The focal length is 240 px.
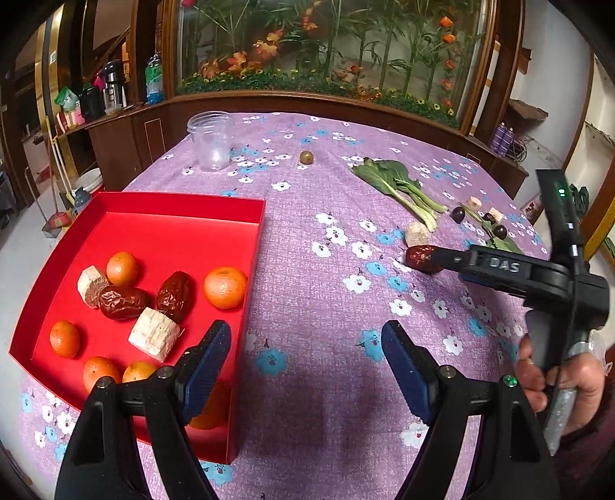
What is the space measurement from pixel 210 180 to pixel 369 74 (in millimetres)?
1226

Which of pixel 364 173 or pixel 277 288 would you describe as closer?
pixel 277 288

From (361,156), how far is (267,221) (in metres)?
0.279

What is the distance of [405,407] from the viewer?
14.5cm

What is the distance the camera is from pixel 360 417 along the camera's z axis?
13.9cm

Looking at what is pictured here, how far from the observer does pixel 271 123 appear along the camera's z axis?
0.509 metres

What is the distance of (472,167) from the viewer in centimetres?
55.1

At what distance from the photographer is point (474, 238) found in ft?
1.005

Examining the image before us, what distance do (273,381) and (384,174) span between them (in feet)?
1.110

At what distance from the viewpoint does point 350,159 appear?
0.419 meters

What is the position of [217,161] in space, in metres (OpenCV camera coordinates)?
(-0.142, -0.156, 0.337)

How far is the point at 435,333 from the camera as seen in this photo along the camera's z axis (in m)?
0.190

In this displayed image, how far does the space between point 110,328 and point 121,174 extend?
1.563 meters

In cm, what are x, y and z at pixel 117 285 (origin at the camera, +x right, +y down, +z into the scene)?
(-16.1, 2.2, 15.2)

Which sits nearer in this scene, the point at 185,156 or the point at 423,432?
the point at 423,432

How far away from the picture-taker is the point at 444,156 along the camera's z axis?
0.557 m

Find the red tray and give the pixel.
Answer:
[251,246]

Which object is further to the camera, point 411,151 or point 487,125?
point 487,125
